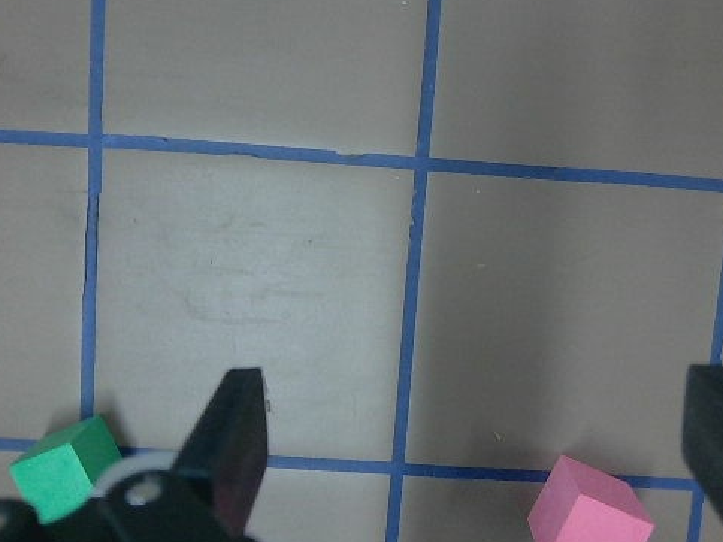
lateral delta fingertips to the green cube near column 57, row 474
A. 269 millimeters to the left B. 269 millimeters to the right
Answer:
A
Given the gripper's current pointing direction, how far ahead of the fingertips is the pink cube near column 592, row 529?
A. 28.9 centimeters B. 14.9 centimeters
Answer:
A
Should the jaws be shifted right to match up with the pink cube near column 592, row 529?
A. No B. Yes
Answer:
B
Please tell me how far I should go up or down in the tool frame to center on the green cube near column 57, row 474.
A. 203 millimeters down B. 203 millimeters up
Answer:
A
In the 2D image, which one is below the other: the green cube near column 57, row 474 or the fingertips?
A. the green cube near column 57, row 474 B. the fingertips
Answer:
A
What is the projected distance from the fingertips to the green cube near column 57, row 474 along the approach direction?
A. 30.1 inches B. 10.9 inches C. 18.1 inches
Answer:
B
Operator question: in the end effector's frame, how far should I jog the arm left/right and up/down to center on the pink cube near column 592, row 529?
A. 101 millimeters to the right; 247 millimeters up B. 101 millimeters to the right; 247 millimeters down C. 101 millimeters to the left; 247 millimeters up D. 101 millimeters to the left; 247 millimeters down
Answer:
B
